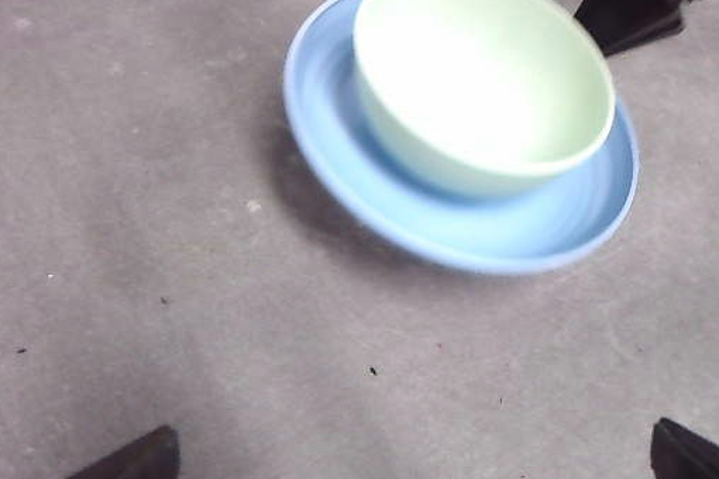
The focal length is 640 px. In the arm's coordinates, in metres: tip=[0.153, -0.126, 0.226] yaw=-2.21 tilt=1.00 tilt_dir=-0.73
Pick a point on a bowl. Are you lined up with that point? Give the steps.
Bowl: pixel (480, 75)
Where the gripper would land if lowered vertically: below the picture
Gap right in the picture ≈ 0.060 m
Gap up in the picture ≈ 0.310 m
Picture right, in the arm's axes = (cos(yaw), sin(yaw)) = (cos(-2.21), sin(-2.21)) = (-0.597, -0.803)
Picture up, in the arm's axes = (-sin(yaw), cos(yaw)) = (0.803, -0.597)
Move = gap right · picture right + gap up · picture up = 0.060 · (-0.597, -0.803) + 0.310 · (0.803, -0.597) = (0.213, -0.233) m
Goal = tip + move = (0.153, -0.126) + (0.213, -0.233) = (0.366, -0.359) m
Length of the move = √(0.213² + (-0.233)²) = 0.316 m
Lined up (within 0.02 m)? 0.316 ≥ 0.02, so no
